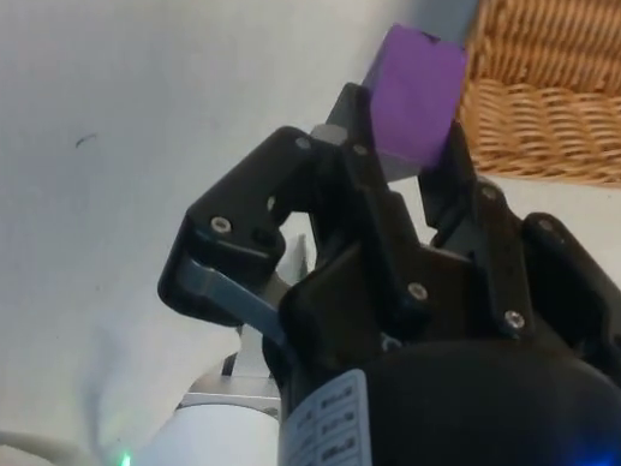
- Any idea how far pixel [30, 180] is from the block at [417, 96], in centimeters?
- 32 cm
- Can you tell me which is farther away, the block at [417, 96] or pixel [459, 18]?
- Pixel [459, 18]
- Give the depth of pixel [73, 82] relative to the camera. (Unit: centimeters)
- 41 cm
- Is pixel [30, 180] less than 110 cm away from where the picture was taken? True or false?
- True
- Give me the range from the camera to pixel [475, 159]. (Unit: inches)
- 15 in
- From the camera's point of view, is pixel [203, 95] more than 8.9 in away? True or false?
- True
